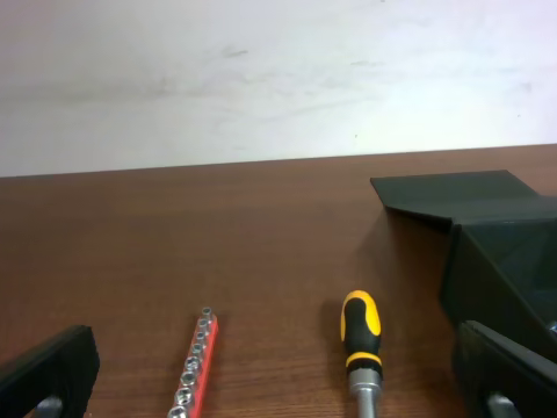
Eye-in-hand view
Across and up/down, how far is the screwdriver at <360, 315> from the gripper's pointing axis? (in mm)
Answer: Move 64 mm to the right and 127 mm down.
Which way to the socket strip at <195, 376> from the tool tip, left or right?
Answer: Left, no doubt.
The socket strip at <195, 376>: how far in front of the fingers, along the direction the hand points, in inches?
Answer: 4.3 in from the fingertips.
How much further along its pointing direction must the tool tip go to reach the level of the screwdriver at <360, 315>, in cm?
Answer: Approximately 15.3 cm.
